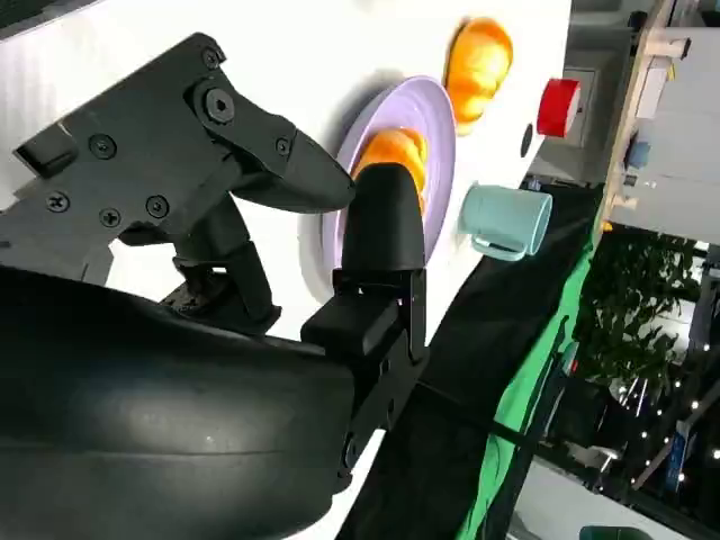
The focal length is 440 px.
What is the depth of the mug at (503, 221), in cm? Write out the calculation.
Actual size ≈ 9.0 cm
Endpoints: (497, 259), (509, 188)
Size in the image = √((509 - 497)² + (259 - 188)²) = 72 px
Depth = focal length · actual size / size in the image = 440 · 9.0 / 72 = 55.0 cm
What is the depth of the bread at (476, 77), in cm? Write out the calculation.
Actual size ≈ 5.6 cm
Endpoints: (446, 62), (498, 88)
Size in the image = √((498 - 446)² + (88 - 62)²) = 58 px
Depth = focal length · actual size / size in the image = 440 · 5.6 / 58 = 42.5 cm
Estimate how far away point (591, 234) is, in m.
1.09
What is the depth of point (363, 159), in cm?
31.9
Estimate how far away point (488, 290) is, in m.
1.02
